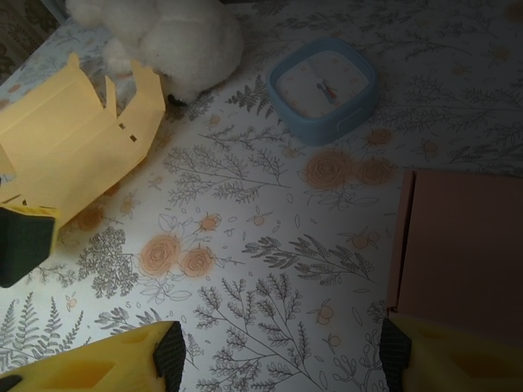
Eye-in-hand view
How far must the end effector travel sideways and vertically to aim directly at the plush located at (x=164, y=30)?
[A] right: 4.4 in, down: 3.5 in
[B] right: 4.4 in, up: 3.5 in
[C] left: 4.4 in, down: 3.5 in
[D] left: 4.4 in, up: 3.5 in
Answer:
D
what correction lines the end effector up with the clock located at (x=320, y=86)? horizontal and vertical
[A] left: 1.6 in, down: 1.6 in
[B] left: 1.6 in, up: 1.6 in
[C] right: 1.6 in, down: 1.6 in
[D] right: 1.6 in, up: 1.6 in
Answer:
D
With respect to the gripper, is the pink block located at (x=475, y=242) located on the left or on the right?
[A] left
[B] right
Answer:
B
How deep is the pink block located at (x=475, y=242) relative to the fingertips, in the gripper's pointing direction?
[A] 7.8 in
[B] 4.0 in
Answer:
B
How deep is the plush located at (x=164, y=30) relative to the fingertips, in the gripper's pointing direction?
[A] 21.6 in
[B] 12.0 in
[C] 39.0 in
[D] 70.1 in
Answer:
B
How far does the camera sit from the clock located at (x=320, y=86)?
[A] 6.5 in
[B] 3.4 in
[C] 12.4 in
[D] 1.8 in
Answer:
C
